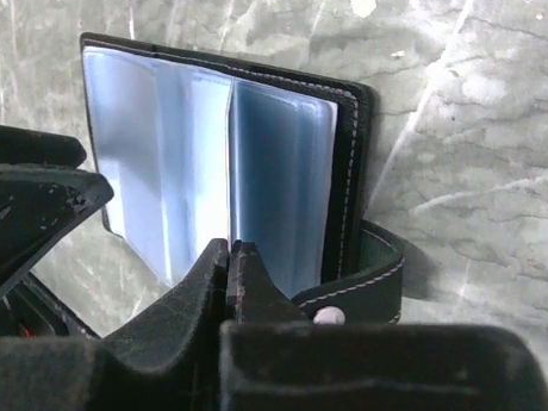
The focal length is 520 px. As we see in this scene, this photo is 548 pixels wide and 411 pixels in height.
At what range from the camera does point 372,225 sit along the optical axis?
0.16 m

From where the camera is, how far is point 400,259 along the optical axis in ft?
0.47

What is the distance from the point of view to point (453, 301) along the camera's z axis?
5.76 inches

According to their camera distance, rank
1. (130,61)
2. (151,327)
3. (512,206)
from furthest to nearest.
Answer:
(130,61) → (512,206) → (151,327)

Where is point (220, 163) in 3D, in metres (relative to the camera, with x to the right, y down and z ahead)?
(-0.020, -0.015, 0.187)

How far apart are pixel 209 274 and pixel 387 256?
5.6cm

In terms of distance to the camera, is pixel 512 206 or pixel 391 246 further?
pixel 391 246

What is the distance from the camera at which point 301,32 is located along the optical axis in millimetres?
155

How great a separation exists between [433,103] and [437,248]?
0.04 m

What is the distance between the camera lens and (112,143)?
0.806 feet

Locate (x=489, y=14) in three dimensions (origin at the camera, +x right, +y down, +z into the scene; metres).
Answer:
(0.048, -0.043, 0.116)

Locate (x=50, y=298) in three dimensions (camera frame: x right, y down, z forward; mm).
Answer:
(-180, 74, 410)

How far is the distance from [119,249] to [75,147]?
7.3cm

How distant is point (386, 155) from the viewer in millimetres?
147

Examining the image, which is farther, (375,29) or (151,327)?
(375,29)

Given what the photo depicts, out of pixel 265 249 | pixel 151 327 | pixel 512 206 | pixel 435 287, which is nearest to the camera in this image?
pixel 151 327

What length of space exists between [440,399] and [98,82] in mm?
239

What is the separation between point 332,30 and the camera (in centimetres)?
14.7

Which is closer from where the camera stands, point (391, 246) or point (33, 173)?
point (391, 246)

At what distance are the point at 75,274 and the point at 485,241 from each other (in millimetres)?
293

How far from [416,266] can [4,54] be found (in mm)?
305

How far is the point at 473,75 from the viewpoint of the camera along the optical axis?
123mm

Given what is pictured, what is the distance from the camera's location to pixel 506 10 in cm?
11.4
